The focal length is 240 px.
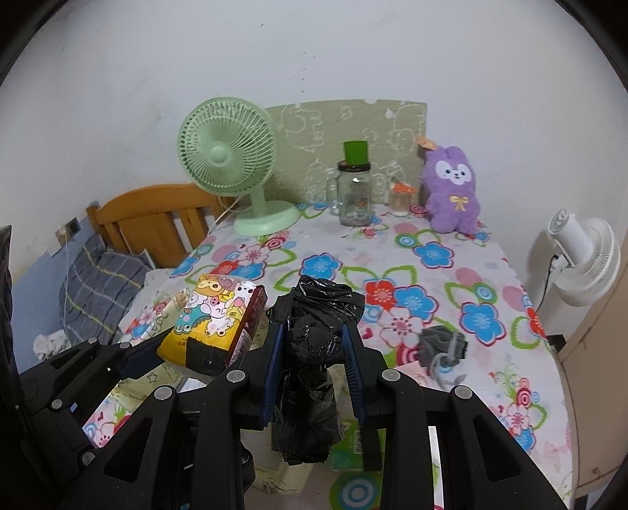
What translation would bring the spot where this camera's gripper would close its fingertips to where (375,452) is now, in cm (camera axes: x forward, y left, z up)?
(3.7, -5.6, -12.9)

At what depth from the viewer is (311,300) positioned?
0.131 metres

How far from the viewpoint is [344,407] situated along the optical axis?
0.212 metres

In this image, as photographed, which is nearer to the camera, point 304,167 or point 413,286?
point 413,286

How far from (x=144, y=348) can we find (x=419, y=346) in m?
0.268

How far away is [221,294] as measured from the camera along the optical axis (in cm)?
14.9

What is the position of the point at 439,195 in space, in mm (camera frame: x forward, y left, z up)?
(464, -281, 163)

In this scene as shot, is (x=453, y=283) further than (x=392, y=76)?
No

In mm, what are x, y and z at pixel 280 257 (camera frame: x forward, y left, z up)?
(470, 61, 22)

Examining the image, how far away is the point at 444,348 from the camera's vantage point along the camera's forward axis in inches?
9.21

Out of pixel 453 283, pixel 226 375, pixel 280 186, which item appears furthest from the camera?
pixel 280 186

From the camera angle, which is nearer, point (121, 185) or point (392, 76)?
point (392, 76)

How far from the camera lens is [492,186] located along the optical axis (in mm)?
508

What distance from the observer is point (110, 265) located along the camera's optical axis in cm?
78.8

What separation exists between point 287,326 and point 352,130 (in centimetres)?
56.8

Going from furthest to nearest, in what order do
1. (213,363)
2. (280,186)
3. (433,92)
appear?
1. (280,186)
2. (433,92)
3. (213,363)

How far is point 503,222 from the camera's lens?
1.821ft

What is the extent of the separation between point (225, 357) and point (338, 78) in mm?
615

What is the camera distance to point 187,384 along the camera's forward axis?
0.827 ft

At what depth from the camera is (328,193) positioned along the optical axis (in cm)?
65.0

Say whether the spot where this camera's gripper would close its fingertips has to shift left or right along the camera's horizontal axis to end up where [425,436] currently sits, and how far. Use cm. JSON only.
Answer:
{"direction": "right", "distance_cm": 3.0}

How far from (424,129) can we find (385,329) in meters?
0.494

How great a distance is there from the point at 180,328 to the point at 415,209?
60.7 cm

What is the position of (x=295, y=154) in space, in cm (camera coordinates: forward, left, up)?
(59.9, 4.4, 30.8)

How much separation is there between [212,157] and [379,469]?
0.523 metres

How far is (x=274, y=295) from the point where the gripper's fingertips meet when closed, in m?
0.265

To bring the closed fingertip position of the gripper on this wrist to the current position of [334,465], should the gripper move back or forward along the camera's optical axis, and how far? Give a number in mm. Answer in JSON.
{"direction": "forward", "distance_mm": 34}
